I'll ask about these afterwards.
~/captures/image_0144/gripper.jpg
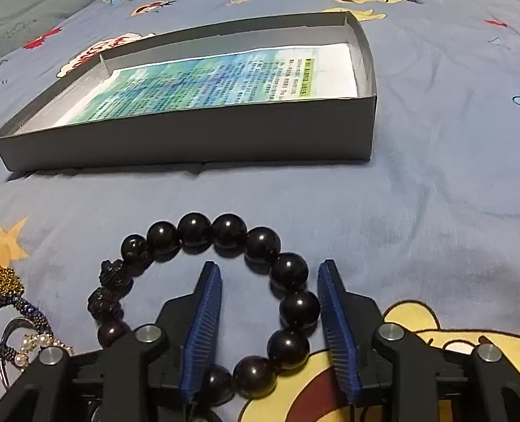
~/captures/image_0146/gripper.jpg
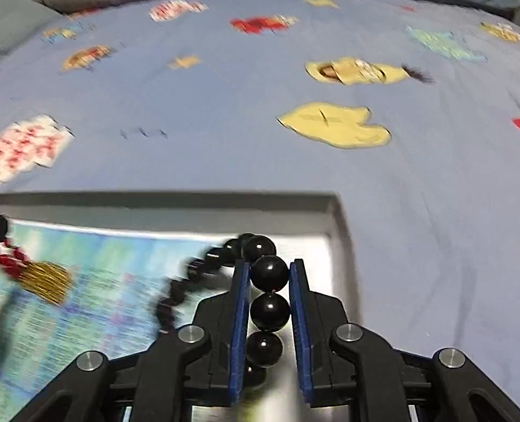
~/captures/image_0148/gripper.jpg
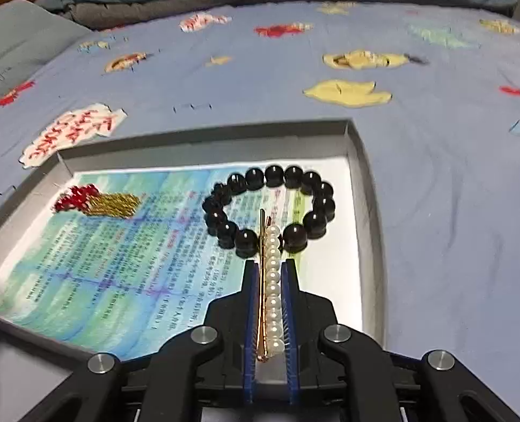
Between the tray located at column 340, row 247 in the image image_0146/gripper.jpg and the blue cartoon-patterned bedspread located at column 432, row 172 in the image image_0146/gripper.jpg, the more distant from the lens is the blue cartoon-patterned bedspread.
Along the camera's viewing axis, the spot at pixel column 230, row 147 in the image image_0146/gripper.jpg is 277 millimetres out.
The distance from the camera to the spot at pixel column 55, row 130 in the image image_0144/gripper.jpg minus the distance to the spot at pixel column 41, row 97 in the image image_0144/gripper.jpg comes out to -83 millimetres.
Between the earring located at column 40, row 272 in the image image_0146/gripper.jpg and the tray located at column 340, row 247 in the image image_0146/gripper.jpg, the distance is 203 millimetres.
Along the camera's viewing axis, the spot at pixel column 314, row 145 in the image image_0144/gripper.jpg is 162 millimetres out.
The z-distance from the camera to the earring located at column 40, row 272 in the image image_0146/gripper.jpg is 197 millimetres.
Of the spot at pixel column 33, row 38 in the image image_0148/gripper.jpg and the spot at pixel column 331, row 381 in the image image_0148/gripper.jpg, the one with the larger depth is the spot at pixel column 33, row 38 in the image image_0148/gripper.jpg.
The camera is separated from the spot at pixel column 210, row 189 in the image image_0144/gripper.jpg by 168 millimetres.
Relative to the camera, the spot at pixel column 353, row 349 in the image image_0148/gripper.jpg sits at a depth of 72 millimetres.
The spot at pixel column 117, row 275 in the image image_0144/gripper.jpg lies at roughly 130 millimetres from the camera.
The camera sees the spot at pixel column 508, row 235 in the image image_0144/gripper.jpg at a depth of 108 millimetres.
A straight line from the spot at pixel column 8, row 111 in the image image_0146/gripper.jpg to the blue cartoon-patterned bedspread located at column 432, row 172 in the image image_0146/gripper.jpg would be 581 millimetres long.
